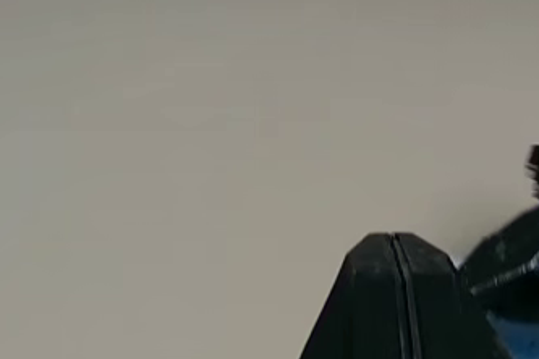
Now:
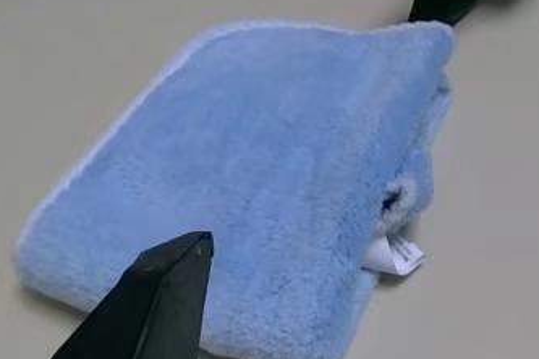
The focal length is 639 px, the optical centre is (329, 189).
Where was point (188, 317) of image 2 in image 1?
on the gripper
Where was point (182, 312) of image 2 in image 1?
on the gripper
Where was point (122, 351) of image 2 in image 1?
on the gripper
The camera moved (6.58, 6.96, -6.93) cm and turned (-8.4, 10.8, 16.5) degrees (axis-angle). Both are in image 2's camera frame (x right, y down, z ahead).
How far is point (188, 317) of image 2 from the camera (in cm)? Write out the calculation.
Match in image 1: it moves with the camera, so can't triangulate
Depth ≈ 10.5 cm
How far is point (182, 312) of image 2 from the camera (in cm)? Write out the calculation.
Match in image 1: it moves with the camera, so can't triangulate
Depth ≈ 10.1 cm
